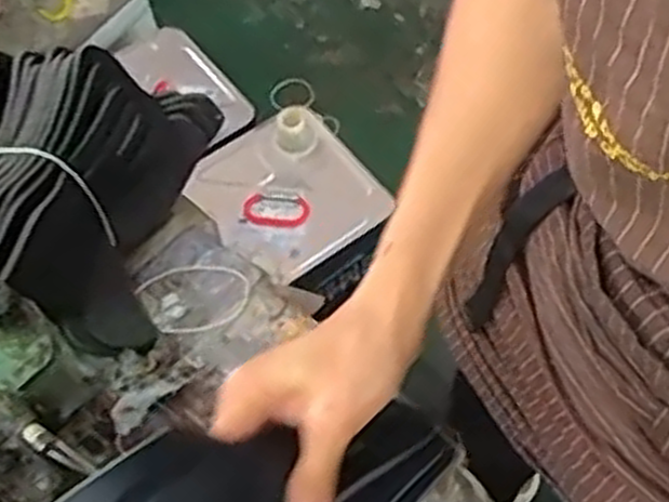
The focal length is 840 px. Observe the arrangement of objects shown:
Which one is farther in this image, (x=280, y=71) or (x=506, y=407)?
(x=280, y=71)

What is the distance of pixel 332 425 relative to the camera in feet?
1.219

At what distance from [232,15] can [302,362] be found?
1.653 metres

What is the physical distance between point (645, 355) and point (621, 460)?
0.091 meters

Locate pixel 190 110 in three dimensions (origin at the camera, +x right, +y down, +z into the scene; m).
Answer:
(-0.115, -0.114, 0.727)

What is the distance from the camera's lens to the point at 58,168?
652 mm

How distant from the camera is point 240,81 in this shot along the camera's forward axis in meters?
1.731

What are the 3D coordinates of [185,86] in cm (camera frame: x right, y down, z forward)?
(-21.6, -24.5, 132.3)

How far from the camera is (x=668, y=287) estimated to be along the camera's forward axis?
0.384m

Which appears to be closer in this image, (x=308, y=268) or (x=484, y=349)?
(x=484, y=349)

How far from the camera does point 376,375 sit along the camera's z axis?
378mm

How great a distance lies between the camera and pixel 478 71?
0.391m

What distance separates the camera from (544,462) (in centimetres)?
57.6

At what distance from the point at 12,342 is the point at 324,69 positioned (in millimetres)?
1386

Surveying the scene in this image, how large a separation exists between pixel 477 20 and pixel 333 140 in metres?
0.835

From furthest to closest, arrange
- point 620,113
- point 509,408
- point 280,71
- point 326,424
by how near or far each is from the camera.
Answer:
point 280,71 > point 509,408 > point 326,424 > point 620,113

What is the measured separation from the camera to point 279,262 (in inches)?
45.66

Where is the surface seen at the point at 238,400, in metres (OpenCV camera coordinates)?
(-0.041, 0.067, 0.381)

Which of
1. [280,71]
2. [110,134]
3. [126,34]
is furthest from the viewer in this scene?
[280,71]

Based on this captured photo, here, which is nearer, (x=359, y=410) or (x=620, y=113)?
(x=620, y=113)

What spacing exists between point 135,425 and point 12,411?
0.841 ft

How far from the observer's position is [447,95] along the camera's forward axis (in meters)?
0.396

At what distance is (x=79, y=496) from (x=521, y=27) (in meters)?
0.267
